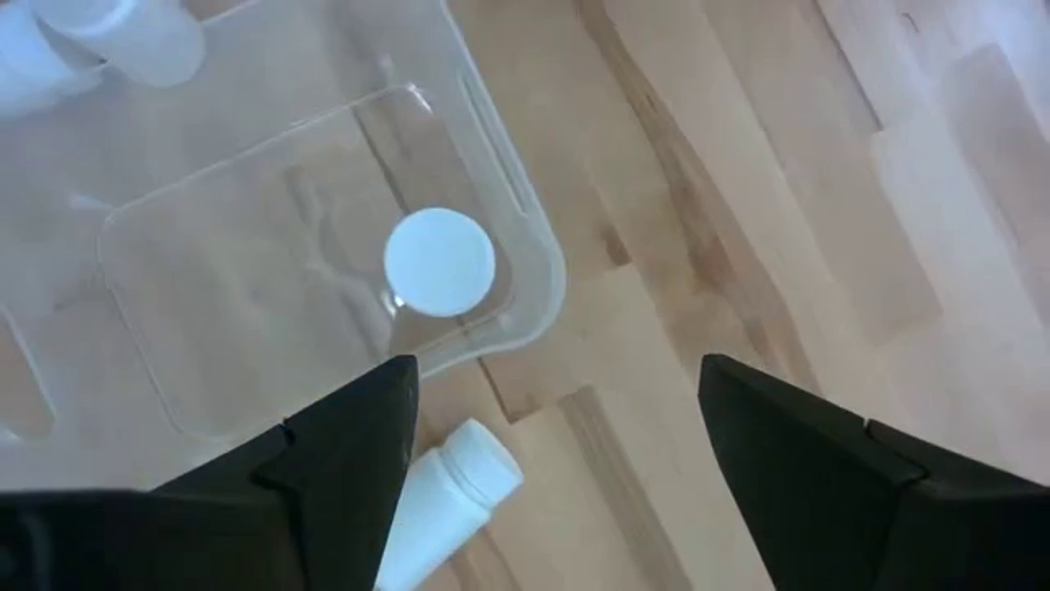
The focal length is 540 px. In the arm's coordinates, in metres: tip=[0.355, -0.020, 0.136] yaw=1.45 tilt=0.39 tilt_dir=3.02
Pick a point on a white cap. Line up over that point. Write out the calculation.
White cap: pixel (438, 256)
Where the gripper would land: (543, 340)
Error right in the picture ≈ -0.038 m
Error up in the picture ≈ 0.033 m
Picture right, in the arm's axes = (cos(yaw), sin(yaw)) = (cos(1.45), sin(1.45)) = (0.121, 0.993)
Picture up, in the arm's axes = (-sin(yaw), cos(yaw)) = (-0.993, 0.121)
Move = error right × picture right + error up × picture up = -0.038 × (0.121, 0.993) + 0.033 × (-0.993, 0.121) = (-0.037, -0.034) m
Target = tip + move = (0.355, -0.020) + (-0.037, -0.034) = (0.318, -0.054) m
Distance to move = √((-0.037)² + (-0.034)²) = 0.050 m
Lined up before moving (within 0.02 m)? 0.050 ≥ 0.02, so no
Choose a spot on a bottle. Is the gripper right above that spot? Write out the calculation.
Bottle: pixel (465, 476)
Where the gripper would land: (543, 340)
Error right in the picture ≈ -0.034 m
Error up in the picture ≈ -0.053 m
Picture right, in the arm's axes = (cos(yaw), sin(yaw)) = (cos(1.45), sin(1.45)) = (0.121, 0.993)
Picture up, in the arm's axes = (-sin(yaw), cos(yaw)) = (-0.993, 0.121)
Move = error right × picture right + error up × picture up = -0.034 × (0.121, 0.993) + (-0.053) × (-0.993, 0.121) = (0.049, -0.040) m
Target = tip + move = (0.355, -0.020) + (0.049, -0.040) = (0.404, -0.060) m
Distance to move = √(0.049² + (-0.040)²) = 0.063 m
Lined up (within 0.02 m)? 0.063 ≥ 0.02, so no
